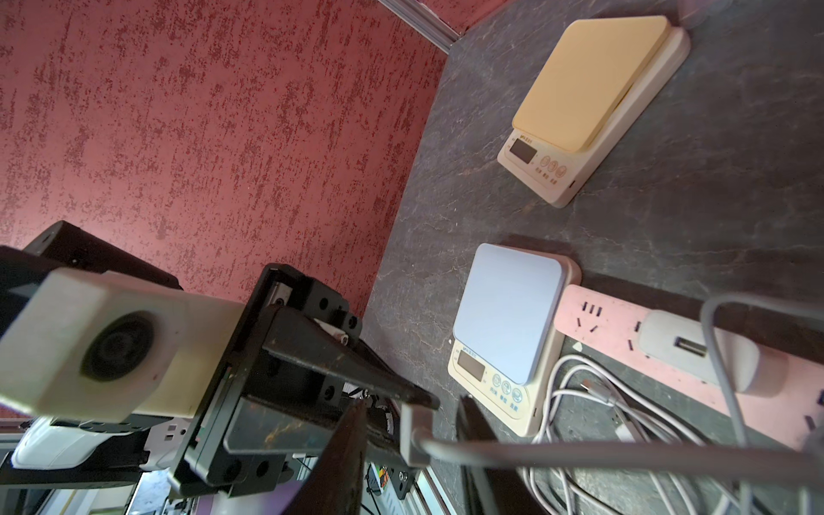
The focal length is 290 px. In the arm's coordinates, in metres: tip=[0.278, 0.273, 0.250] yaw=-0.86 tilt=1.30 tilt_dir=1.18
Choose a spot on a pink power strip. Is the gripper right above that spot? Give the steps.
Pink power strip: at (599, 319)
Spot straight below the gripper: (694, 439)
Gap right in the picture ≈ -0.023 m
Gap up in the picture ≈ 0.082 m
Picture right, in the arm's axes = (cos(yaw), sin(yaw)) = (cos(-0.86), sin(-0.86)) = (0.652, -0.758)
Picture up, in the arm's axes = (-sin(yaw), cos(yaw)) = (0.758, 0.652)
Move = gap right * picture right + gap up * picture up = -0.023 * (0.652, -0.758) + 0.082 * (0.758, 0.652) = (0.047, 0.071) m
New position = tip + move = (0.278, 0.273) + (0.047, 0.071) = (0.325, 0.344) m
Distance to move = sqrt(0.047^2 + 0.071^2) = 0.085 m
Lined up (within 0.02 m)? 0.085 >= 0.02, so no
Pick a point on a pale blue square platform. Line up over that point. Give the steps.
Pale blue square platform: at (513, 288)
Spot straight below the gripper: (694, 439)
Gap right in the picture ≈ -0.095 m
Gap up in the picture ≈ 0.135 m
Picture right, in the arm's axes = (cos(yaw), sin(yaw)) = (cos(-0.86), sin(-0.86)) = (0.652, -0.758)
Picture up, in the arm's axes = (-sin(yaw), cos(yaw)) = (0.758, 0.652)
Move = gap right * picture right + gap up * picture up = -0.095 * (0.652, -0.758) + 0.135 * (0.758, 0.652) = (0.040, 0.160) m
New position = tip + move = (0.278, 0.273) + (0.040, 0.160) = (0.318, 0.433) m
Distance to move = sqrt(0.040^2 + 0.160^2) = 0.165 m
Lined up before moving (within 0.02 m)? 0.165 >= 0.02, so no
